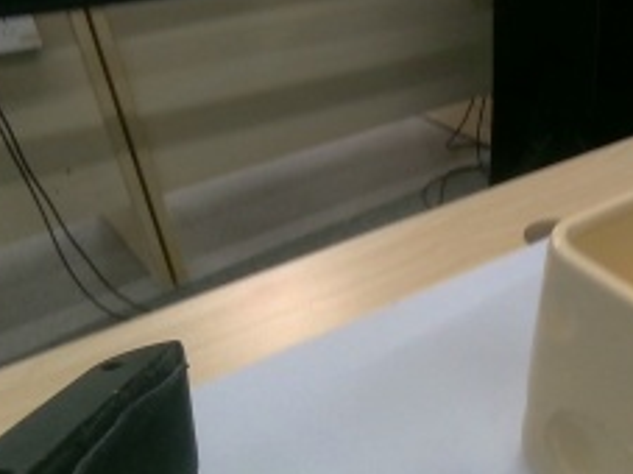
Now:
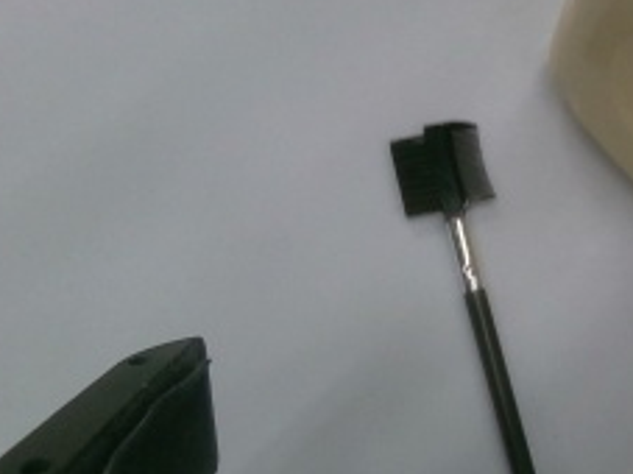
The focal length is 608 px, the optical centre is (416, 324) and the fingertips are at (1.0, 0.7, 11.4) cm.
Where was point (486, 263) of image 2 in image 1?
out of view
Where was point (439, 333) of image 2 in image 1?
out of view
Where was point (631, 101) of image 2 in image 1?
[568, 463]
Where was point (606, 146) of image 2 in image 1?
out of view
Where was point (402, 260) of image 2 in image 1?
out of view
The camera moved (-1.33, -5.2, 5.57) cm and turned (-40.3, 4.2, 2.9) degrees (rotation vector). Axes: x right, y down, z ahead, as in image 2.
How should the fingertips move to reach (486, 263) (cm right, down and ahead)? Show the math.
In image 1: out of view, so can't triangulate
Estimated depth ≈ 16.3 cm
Right of the camera = (x - centre x) · depth / focal length = (486 - 416) · 16.3 / 608 = 1.9 cm
Down from the camera = (y - centre y) · depth / focal length = (263 - 324) · 16.3 / 608 = -1.6 cm
From the fingertips = (right, down, depth) - fingertips = (1.9, -1.6, 16.3) - (1.0, 0.7, 11.4) = (0.9, -2.3, 4.9) cm
Between the fingers? no
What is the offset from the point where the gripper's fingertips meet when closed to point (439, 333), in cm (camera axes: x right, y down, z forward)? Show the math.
In image 1: out of view, so can't triangulate
Estimated depth ≈ 15.9 cm
Right of the camera = (x - centre x) · depth / focal length = (439 - 416) · 15.9 / 608 = 0.6 cm
Down from the camera = (y - centre y) · depth / focal length = (333 - 324) · 15.9 / 608 = 0.2 cm
From the fingertips = (right, down, depth) - fingertips = (0.6, 0.2, 15.9) - (1.0, 0.7, 11.4) = (-0.4, -0.5, 4.5) cm
Between the fingers? no
